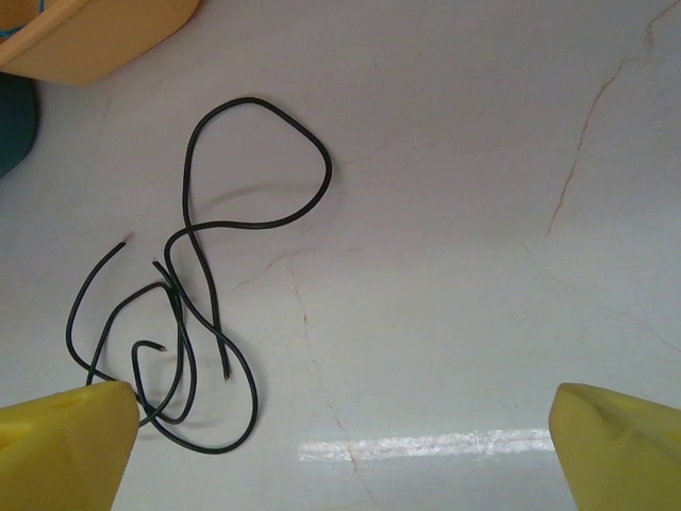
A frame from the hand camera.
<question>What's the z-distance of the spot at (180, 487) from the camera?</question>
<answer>The distance from the camera to the spot at (180, 487) is 26 cm.</answer>
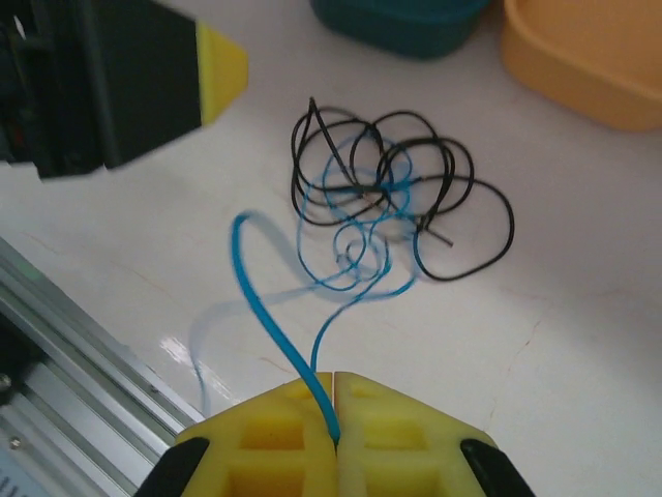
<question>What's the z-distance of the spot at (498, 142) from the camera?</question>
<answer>The distance from the camera to the spot at (498, 142) is 32 cm.</answer>
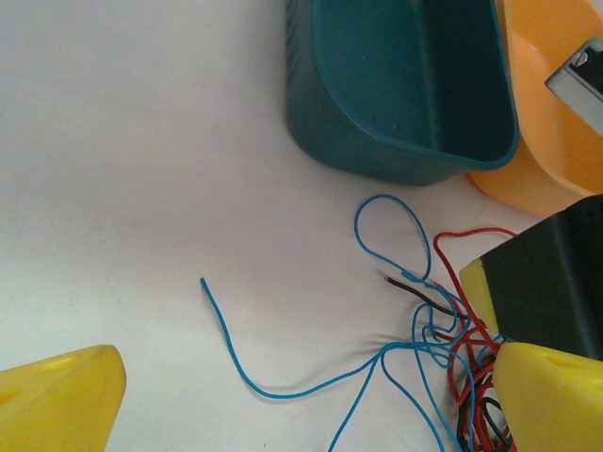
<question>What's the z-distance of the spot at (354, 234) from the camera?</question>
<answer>The distance from the camera to the spot at (354, 234) is 25 cm.</answer>
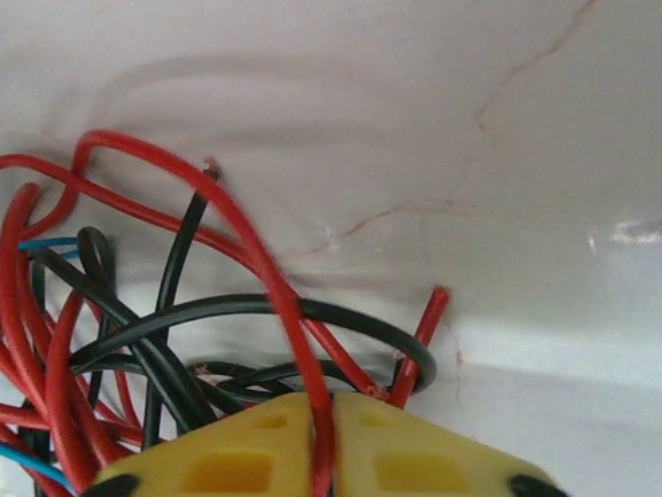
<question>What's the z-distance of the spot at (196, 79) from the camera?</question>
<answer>The distance from the camera to the spot at (196, 79) is 10 cm.</answer>
